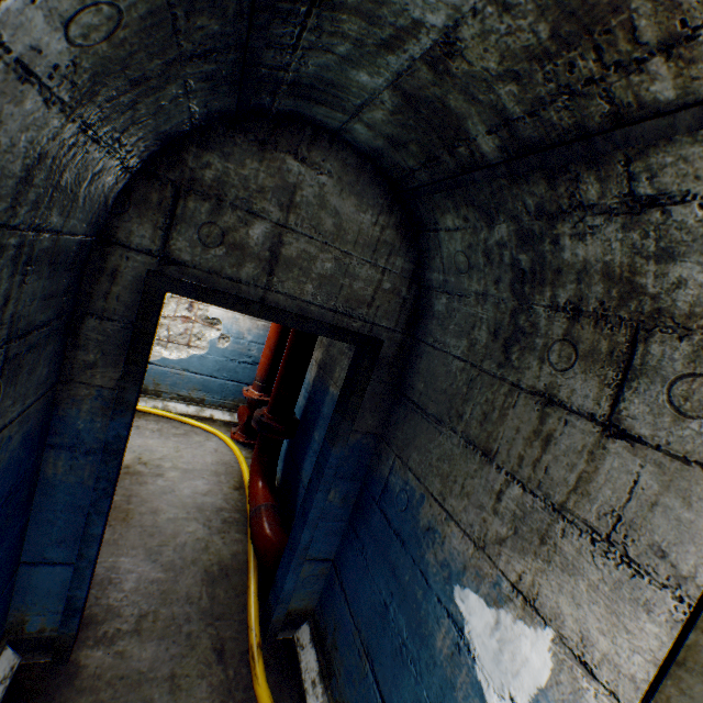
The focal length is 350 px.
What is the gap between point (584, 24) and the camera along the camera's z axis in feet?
2.36

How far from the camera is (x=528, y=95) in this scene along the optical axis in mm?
933

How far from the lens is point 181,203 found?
157 centimetres

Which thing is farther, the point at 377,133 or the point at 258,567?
the point at 258,567

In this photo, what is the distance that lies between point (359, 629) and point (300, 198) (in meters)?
2.35

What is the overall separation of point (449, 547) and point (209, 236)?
1782mm

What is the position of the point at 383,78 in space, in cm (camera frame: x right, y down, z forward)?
(11, -89, 114)

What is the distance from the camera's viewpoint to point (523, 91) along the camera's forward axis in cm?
94

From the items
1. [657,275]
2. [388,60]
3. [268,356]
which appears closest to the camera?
[657,275]

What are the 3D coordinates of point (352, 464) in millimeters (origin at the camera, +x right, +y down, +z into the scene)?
(4, 726, 2266)

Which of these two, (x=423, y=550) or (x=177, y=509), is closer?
(x=423, y=550)

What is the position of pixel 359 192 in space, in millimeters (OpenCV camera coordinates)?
(43, -824, 1825)

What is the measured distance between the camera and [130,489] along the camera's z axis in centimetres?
331

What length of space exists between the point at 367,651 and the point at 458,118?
2.49 meters

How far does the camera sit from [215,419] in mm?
5199

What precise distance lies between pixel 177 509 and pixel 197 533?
354 mm

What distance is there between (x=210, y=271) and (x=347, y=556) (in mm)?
1916

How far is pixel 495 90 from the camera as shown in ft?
3.23

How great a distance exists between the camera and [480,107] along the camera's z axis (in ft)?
3.50

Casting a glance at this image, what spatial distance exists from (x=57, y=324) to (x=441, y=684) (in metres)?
2.10

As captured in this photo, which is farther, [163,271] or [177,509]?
[177,509]

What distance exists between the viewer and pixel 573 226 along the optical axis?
1.11 m

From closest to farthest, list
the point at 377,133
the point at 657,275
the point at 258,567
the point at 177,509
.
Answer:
1. the point at 657,275
2. the point at 377,133
3. the point at 258,567
4. the point at 177,509
